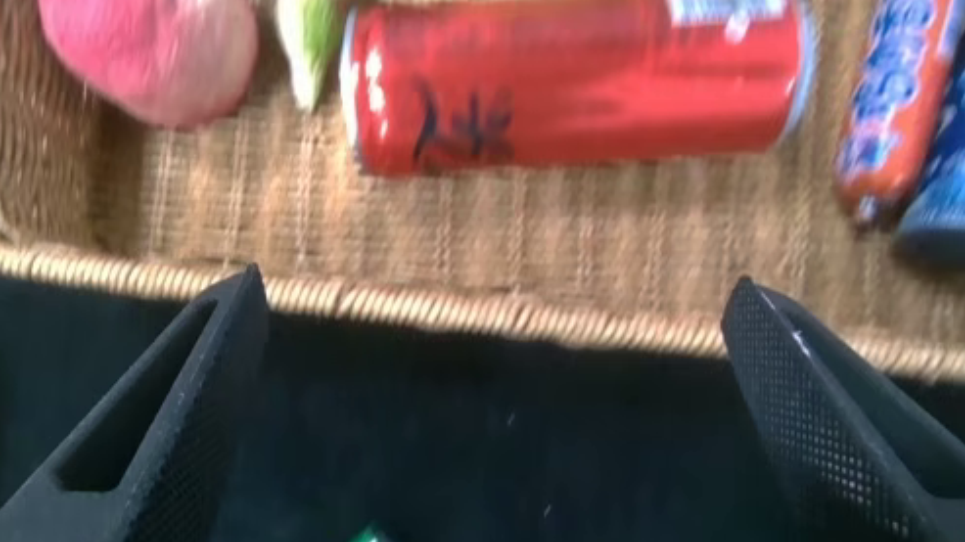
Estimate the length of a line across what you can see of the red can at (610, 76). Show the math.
Real size ~ 14.7 cm
Edge pixels: (348, 94), (803, 63)
Size in pixels = sqrt((803 - 348)**2 + (94 - 63)**2) = 456 px
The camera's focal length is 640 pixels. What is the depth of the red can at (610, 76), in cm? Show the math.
Distance from the camera = focal length * real size / size in pixels = 640 * 14.7 / 456 = 20.6 cm
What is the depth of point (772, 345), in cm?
10.9
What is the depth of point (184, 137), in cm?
26.4
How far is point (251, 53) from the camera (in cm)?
23.8
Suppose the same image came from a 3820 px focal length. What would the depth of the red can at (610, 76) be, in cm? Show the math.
Distance from the camera = focal length * real size / size in pixels = 3820 * 14.7 / 456 = 123.1 cm
